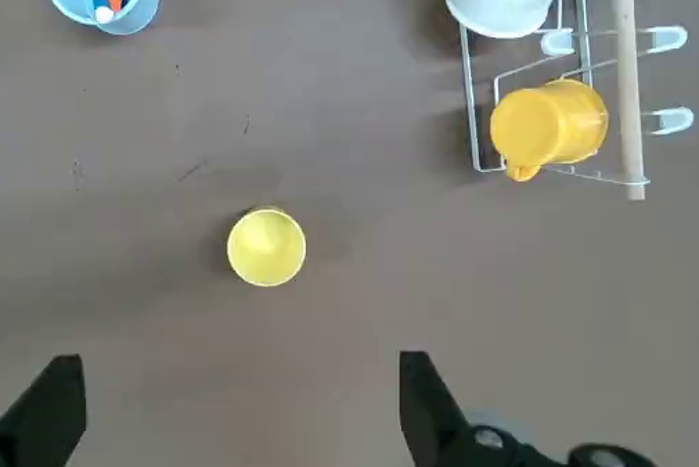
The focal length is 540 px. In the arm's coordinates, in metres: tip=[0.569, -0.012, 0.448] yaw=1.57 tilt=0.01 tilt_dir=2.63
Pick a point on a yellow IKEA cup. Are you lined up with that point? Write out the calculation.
Yellow IKEA cup: at (555, 122)
Spot straight below the gripper: (266, 176)
Offset right in the image ≈ 0.233 m
Offset up in the image ≈ 0.060 m
Image right, in the arm's axes = (cos(yaw), sin(yaw)) = (cos(1.57), sin(1.57)) = (0.001, 1.000)
Image up, in the arm's axes = (-sin(yaw), cos(yaw)) = (-1.000, 0.001)
Move = offset right × image right + offset up × image up = 0.233 × (0.001, 1.000) + 0.060 × (-1.000, 0.001) = (-0.060, 0.233) m
Goal = tip + move = (0.569, -0.012) + (-0.060, 0.233) = (0.509, 0.221) m
Length of the move = √((-0.060)² + 0.233²) = 0.241 m
Lined up (within 0.02 m)? 0.241 ≥ 0.02, so no
